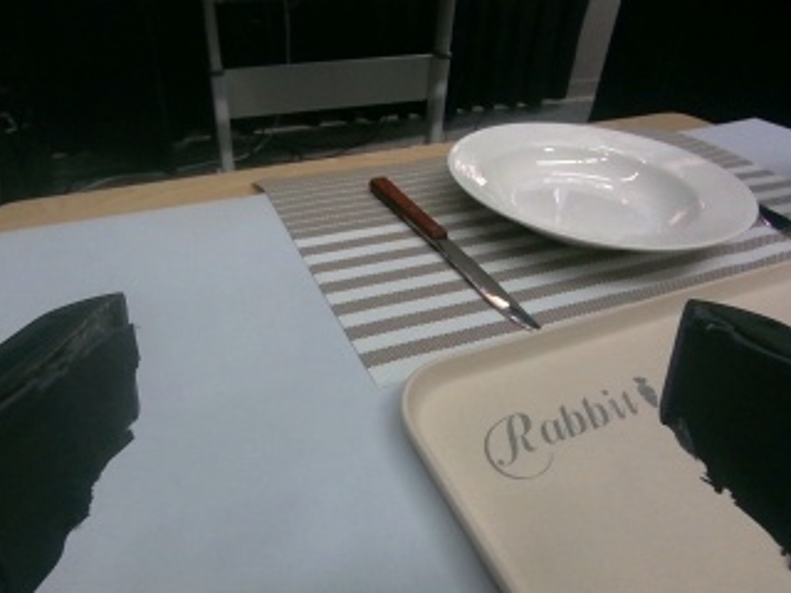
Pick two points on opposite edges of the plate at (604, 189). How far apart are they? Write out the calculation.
True size ≈ 20.5 cm
Opposite edges: (447, 161), (754, 215)
Size in pixels = √((754 - 447)² + (215 - 161)²) = 312 px
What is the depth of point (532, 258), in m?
0.362
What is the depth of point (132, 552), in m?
0.200
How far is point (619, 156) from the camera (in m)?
0.451
